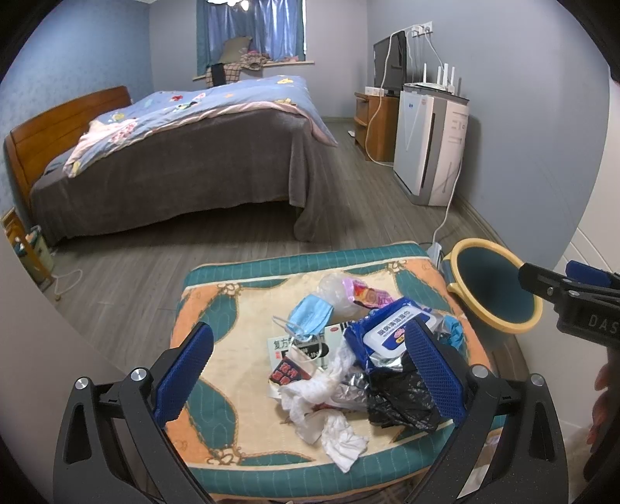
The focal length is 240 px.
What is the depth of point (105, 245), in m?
0.93
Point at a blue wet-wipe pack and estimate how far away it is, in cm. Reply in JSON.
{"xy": [387, 330], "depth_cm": 29.3}
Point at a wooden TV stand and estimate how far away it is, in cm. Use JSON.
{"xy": [376, 124], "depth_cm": 143.7}
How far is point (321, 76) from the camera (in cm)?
247.7
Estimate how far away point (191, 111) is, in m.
0.71
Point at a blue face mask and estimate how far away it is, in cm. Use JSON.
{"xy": [310, 316], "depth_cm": 33.3}
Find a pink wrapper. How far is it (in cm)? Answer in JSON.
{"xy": [368, 294], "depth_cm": 36.1}
